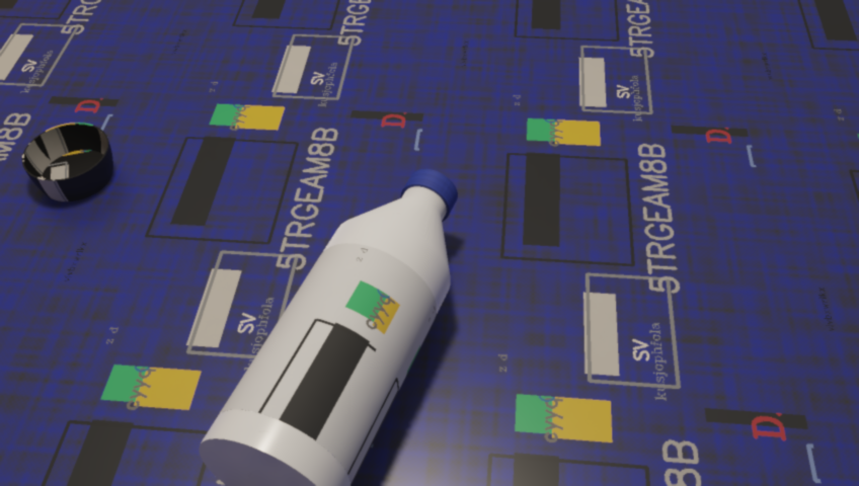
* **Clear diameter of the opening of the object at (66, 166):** 5 centimetres
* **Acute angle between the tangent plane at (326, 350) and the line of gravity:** 79 deg
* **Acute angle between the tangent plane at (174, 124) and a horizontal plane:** 0 deg
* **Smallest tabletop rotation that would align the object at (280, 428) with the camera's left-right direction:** 68 deg
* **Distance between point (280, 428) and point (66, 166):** 30 centimetres
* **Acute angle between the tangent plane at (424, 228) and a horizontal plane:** 43 deg
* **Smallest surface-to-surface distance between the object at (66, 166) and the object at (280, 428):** 17 centimetres
